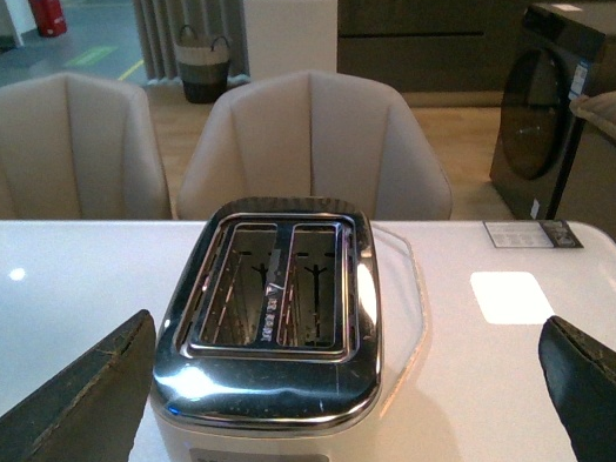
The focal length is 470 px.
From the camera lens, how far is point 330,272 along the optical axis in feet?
1.36

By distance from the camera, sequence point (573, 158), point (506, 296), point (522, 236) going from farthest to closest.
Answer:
point (573, 158) > point (522, 236) > point (506, 296)

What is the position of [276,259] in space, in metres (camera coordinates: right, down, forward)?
(-0.026, 0.023, 0.390)

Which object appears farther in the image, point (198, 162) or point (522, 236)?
point (198, 162)

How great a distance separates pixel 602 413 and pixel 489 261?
64.1 cm

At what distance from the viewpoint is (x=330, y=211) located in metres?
0.44

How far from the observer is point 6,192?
0.96 meters

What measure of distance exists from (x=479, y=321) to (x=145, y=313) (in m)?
0.55

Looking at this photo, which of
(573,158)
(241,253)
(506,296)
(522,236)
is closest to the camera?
(241,253)

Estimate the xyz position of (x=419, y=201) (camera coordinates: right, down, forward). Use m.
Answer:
(0.204, -0.054, 0.859)

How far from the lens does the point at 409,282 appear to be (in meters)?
0.65

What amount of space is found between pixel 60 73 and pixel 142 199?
33.2 cm

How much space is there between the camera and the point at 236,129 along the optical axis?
887mm

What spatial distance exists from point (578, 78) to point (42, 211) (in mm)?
1671

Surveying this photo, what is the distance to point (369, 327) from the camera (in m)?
0.31

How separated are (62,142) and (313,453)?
0.91m

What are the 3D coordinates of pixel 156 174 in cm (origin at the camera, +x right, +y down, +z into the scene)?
(-28.6, -10.7, 88.3)

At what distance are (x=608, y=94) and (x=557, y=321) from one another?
5.521 feet

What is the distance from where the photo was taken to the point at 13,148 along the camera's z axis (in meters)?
0.94

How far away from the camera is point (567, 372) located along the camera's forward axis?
0.298 feet

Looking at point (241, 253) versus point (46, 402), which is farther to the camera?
point (241, 253)

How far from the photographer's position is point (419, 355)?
54.0 cm

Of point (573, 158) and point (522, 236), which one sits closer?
point (522, 236)
